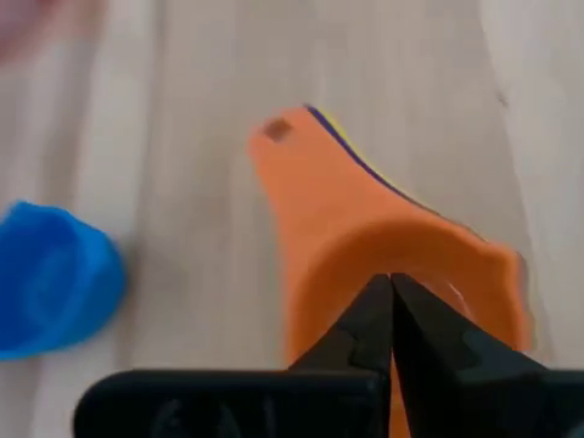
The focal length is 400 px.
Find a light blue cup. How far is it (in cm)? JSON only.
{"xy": [39, 269], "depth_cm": 19.6}
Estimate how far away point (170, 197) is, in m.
0.21
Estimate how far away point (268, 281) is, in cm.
18.4
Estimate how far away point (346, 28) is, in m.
0.22
